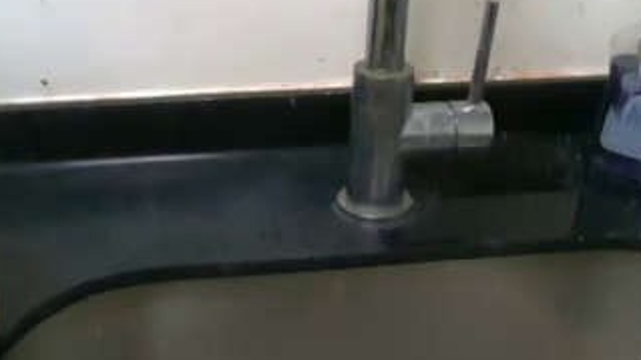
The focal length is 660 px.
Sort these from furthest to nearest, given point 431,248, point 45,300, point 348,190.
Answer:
1. point 348,190
2. point 431,248
3. point 45,300

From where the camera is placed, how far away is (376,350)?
433 mm

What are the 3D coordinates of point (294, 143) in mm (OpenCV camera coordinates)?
(-22, -28, 516)

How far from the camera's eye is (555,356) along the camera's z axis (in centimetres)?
45.8

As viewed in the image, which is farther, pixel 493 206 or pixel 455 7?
pixel 455 7

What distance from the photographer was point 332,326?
1.377ft

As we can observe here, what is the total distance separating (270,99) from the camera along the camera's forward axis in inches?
19.55

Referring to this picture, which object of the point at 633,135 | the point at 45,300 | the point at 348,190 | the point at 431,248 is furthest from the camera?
the point at 633,135

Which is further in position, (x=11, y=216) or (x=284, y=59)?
(x=284, y=59)

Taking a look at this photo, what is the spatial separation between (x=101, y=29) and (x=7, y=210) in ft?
0.47

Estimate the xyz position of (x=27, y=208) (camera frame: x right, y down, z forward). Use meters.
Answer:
(-0.201, 0.019, 0.438)

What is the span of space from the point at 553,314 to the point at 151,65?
0.33m

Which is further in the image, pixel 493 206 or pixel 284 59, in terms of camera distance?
pixel 284 59

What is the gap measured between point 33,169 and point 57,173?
2.0 cm

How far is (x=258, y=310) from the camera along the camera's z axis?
1.329 feet

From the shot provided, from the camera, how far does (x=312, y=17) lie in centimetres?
48.5

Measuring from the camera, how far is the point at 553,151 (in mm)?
540

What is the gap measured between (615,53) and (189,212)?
0.33 metres

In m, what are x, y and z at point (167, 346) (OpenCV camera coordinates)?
(-0.095, 0.104, 0.402)

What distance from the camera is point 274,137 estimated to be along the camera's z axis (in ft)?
1.68

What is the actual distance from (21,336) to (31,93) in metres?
0.21

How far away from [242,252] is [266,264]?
0.02m

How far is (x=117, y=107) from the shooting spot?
47.8 centimetres
